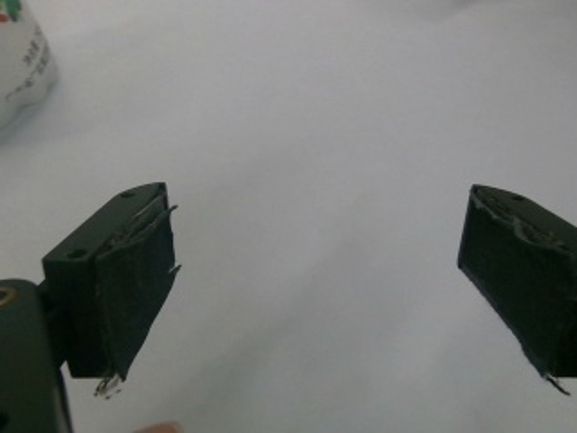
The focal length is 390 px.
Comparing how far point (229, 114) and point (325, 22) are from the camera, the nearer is point (229, 114).
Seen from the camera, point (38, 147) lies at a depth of 8 inches.
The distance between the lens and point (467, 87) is 10 inches.
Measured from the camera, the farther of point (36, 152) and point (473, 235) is point (36, 152).
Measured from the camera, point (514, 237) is 3 inches away.
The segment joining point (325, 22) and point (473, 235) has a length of 9 inches.
